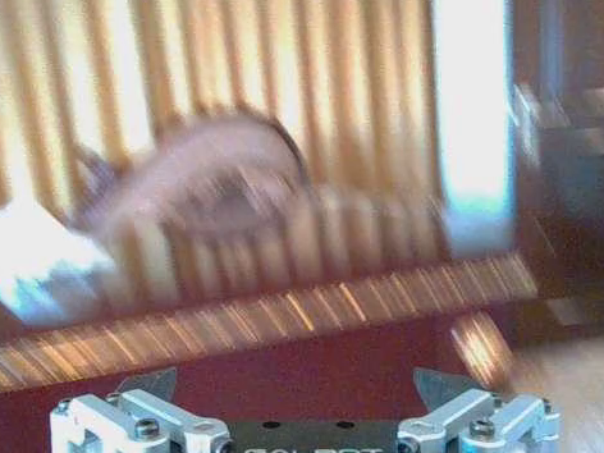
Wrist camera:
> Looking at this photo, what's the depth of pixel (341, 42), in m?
I'd say 2.46 meters.
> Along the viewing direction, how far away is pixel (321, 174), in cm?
That's 255 centimeters.
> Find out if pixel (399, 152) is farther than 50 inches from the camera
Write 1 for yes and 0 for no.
1
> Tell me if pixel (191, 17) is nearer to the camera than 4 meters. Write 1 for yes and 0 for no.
1
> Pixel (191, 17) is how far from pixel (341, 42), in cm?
I get 71 centimeters.
